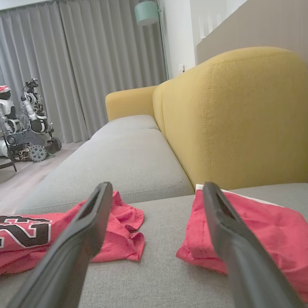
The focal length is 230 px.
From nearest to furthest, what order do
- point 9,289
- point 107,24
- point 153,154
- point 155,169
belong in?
point 9,289 → point 155,169 → point 153,154 → point 107,24

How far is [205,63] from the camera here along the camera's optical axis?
0.649 meters

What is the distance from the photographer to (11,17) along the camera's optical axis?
11.050 ft

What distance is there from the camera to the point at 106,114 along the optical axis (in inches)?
146.29

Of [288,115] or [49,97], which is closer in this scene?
[288,115]

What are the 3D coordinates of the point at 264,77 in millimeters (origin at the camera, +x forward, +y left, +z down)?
(558, -264, -180)

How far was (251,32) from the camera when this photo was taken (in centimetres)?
90.8

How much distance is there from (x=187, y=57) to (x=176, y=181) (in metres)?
1.641

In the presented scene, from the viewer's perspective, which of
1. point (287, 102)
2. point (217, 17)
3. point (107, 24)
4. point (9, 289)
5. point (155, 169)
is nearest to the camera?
point (9, 289)

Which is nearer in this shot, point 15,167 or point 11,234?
point 11,234

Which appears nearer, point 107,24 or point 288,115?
point 288,115

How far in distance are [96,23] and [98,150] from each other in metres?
3.003

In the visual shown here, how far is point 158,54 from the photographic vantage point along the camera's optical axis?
3554 mm

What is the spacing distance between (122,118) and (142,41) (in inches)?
59.72

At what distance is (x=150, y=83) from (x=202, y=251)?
141.54 inches

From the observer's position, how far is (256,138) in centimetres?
58.4

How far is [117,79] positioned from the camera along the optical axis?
360.4cm

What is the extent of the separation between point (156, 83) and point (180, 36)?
57.06 inches

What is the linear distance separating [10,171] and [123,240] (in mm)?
2697

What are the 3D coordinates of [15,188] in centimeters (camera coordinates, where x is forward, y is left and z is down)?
(191.6, 116.5, 28.7)

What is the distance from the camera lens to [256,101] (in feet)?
1.853

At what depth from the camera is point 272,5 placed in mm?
746

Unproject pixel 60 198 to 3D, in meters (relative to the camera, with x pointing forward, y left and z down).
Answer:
(0.685, 0.283, 0.132)
